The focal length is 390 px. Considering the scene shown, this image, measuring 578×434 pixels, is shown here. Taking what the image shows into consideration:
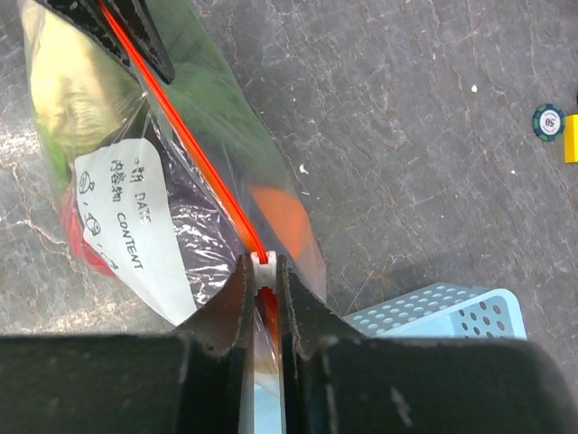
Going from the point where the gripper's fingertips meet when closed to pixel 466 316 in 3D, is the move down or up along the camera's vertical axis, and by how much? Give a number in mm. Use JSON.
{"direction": "down", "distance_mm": 79}

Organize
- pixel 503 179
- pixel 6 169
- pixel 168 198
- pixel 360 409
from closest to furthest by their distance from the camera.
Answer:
pixel 360 409 → pixel 168 198 → pixel 6 169 → pixel 503 179

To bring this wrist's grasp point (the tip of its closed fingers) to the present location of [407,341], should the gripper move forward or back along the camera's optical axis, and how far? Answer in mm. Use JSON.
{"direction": "back", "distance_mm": 114}

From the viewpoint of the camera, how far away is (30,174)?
312mm

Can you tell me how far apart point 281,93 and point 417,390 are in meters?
0.35

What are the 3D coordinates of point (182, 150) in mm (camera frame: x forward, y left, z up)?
(152, 42, 26)

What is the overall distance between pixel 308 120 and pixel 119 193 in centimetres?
24.0

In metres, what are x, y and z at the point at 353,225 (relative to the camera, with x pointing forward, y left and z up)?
(0.382, -0.062, -0.008)

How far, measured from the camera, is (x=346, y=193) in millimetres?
379

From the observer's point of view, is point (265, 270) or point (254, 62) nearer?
point (265, 270)

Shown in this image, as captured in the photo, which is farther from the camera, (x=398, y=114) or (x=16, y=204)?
(x=398, y=114)

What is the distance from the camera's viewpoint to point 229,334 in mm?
76

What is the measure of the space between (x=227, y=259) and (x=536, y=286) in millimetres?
412

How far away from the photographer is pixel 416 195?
0.40 m

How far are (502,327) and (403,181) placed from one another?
157mm

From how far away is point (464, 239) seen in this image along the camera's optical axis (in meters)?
0.41

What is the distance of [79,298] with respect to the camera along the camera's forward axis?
1.064 ft

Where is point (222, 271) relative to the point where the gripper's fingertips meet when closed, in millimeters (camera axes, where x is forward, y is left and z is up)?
(6, 19, -5)

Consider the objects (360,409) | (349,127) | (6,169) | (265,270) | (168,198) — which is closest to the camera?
(360,409)

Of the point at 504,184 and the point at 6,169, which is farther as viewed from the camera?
the point at 504,184

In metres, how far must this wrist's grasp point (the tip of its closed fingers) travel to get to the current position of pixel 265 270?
0.02

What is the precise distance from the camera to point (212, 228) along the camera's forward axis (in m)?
0.15

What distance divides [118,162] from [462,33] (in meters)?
0.38

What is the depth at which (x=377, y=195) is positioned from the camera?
0.39 m

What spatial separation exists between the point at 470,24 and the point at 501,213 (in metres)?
0.20

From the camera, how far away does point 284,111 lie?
361mm

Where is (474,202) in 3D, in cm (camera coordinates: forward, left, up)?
(41.3, -19.3, 1.5)
